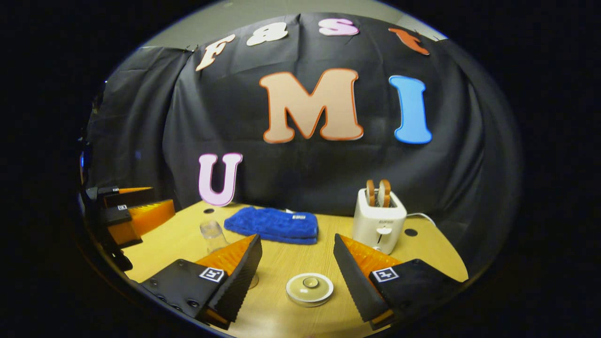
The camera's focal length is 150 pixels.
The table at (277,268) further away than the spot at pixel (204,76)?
no
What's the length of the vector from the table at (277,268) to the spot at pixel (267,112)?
58.7 cm
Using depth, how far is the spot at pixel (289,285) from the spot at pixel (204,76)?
95.9 cm
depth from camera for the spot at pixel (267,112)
53.3 cm
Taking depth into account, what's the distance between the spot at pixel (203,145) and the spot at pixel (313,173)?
53.4 cm
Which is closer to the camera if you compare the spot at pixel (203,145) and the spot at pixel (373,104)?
the spot at pixel (373,104)
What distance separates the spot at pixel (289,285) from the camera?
21.3 cm
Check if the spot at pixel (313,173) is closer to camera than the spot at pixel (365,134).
no
